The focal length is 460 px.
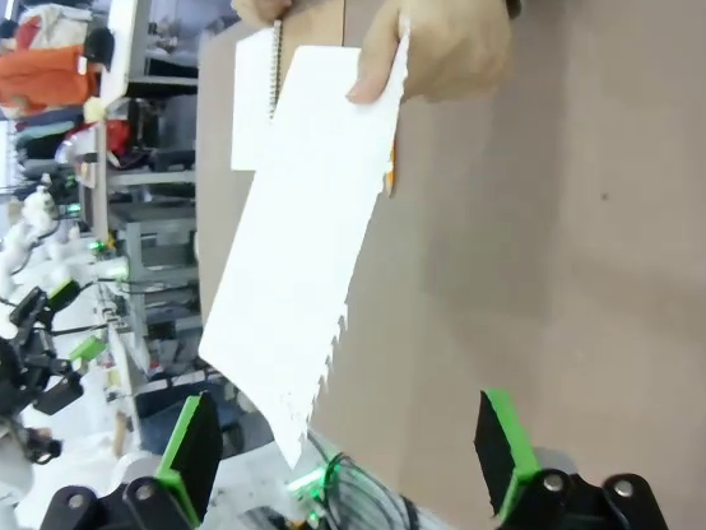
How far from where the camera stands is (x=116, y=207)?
8.093 ft

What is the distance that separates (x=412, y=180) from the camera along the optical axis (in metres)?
0.415

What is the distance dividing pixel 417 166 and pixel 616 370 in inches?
9.51

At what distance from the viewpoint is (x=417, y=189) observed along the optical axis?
412mm

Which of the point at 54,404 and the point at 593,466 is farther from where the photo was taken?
the point at 54,404

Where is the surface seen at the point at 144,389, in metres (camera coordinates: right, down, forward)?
(-1.133, 0.671, 2.281)

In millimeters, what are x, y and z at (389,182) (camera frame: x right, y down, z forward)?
(34, -78, 435)

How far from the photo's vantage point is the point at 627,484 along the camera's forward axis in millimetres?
82

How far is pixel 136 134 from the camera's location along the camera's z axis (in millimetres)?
3147

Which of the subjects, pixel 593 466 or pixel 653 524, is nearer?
pixel 653 524

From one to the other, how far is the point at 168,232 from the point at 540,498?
2424mm

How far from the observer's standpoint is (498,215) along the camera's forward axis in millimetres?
346

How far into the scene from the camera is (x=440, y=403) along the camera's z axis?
41.6cm

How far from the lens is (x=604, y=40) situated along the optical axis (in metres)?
0.256

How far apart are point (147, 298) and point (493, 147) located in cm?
225.1

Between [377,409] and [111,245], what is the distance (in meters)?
2.180

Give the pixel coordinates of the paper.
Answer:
[306, 238]

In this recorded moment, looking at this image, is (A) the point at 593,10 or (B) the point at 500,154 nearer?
(A) the point at 593,10
